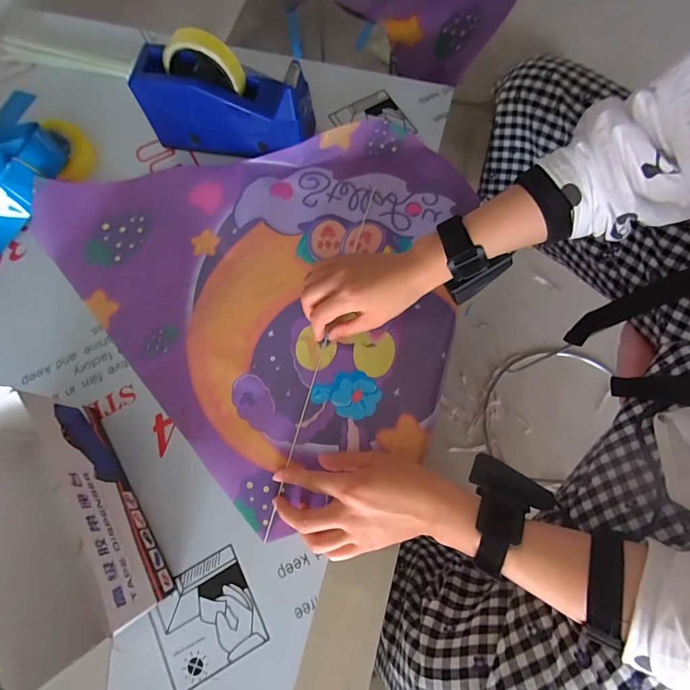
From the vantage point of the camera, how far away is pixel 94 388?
16.71 inches

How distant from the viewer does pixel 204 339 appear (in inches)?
17.11

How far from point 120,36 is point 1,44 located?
0.607 feet

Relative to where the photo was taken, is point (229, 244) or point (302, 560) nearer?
point (302, 560)

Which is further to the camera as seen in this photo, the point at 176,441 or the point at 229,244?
the point at 229,244

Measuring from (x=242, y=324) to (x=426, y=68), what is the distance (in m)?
0.673

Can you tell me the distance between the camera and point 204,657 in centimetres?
34.6

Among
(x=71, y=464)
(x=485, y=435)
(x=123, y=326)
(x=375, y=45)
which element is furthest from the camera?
(x=375, y=45)

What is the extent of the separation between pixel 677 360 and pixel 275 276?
43.1 centimetres

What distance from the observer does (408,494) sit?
13.26 inches

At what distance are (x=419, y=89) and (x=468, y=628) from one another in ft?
2.128

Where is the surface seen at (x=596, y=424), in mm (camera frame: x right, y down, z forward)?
(566, 178, 846)

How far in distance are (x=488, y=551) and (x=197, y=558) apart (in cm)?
27.2

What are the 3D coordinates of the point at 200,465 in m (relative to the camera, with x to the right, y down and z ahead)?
(-0.152, 0.127, 0.397)

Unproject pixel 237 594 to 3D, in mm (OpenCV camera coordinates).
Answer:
(-103, 240, 361)

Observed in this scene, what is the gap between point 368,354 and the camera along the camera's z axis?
1.507 feet

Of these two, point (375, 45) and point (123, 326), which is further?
point (375, 45)

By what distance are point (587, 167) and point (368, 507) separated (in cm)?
33.8

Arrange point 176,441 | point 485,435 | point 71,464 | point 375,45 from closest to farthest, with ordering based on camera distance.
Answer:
1. point 71,464
2. point 176,441
3. point 485,435
4. point 375,45

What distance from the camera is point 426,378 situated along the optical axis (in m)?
0.417

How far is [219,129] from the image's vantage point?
47.9 cm

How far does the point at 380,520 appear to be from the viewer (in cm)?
34.0

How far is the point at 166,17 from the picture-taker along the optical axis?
1573 mm
